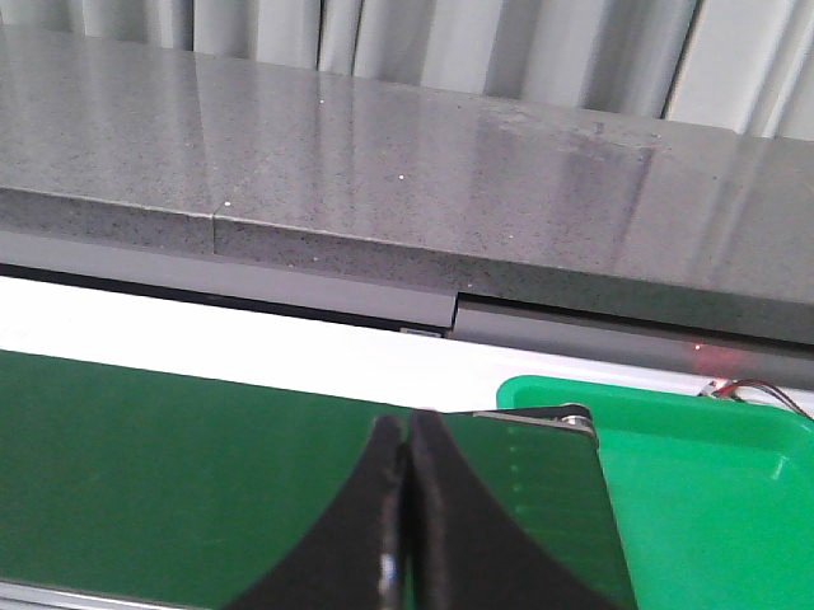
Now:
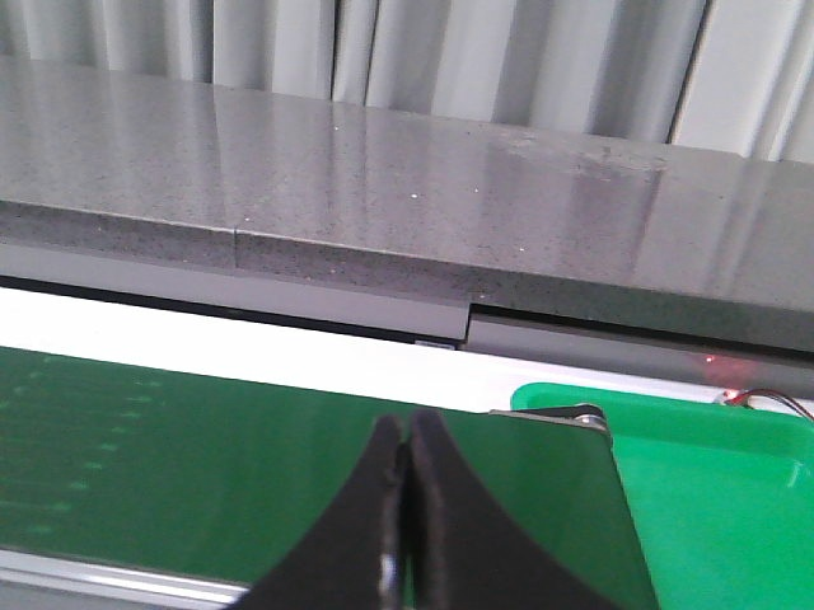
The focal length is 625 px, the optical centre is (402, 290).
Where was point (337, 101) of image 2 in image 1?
[323, 70]
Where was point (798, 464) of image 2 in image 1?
[783, 458]
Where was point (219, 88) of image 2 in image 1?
[200, 56]
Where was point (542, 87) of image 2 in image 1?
[535, 58]
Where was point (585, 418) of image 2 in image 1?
[571, 419]
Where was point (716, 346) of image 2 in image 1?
[706, 335]
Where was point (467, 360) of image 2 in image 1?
[455, 349]
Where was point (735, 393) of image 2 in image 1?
[723, 383]
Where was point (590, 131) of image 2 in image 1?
[584, 105]
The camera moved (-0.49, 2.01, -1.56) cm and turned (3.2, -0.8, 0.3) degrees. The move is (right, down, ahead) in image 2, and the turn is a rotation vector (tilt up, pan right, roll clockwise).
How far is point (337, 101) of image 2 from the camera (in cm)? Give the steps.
Same point in image 1: (323, 70)
Lens distortion: small
With the camera's turn undone = (323, 70) rotated by (-3.2, 0.8, -0.3) degrees = (332, 109)
Shift in y = 109 − 101 = 8 px, too small to triangulate
Depth ≈ 112.4 cm
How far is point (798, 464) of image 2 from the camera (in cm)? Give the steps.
Same point in image 1: (783, 458)
Lens distortion: small
With the camera's turn undone = (783, 458) rotated by (-3.2, 0.8, -0.3) degrees = (803, 496)
Shift in y = 496 − 464 = 32 px
Pixels from centre = 496 − 290 = 206 px
Depth = (focal length × move down − pixels from centre × move ahead) ÷ shift = (625 × 2.01 − 206 × (-1.56)) ÷ 32 = (1256.25 − (-321.36)) ÷ 32 = 1577.61 ÷ 32 = 49.3 cm
